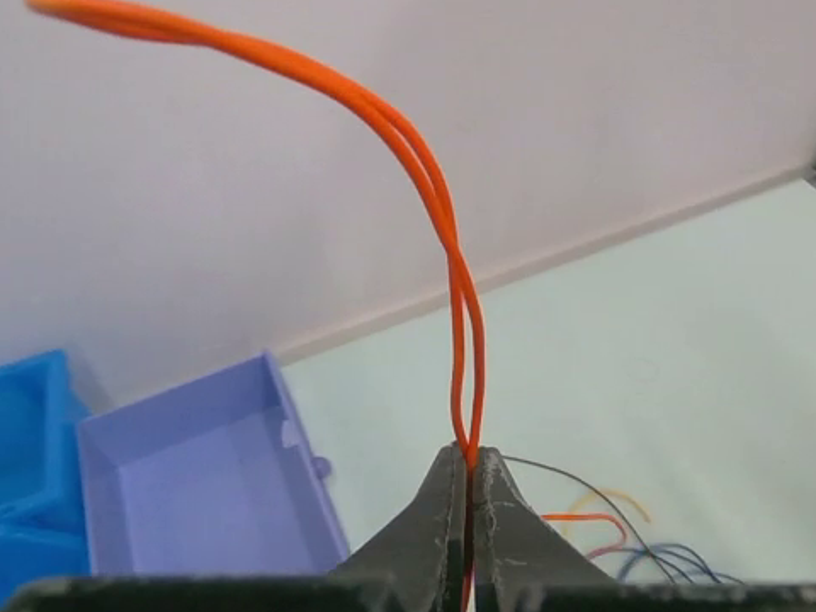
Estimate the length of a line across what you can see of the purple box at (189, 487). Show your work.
Actual span ≈ 17.5 cm
Endpoints: (85, 513), (315, 457)
Span in pixels = √((315 − 85)² + (513 − 457)²) = 237 px
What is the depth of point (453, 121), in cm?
58.0
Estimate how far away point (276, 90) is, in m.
0.50
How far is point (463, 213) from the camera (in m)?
0.66
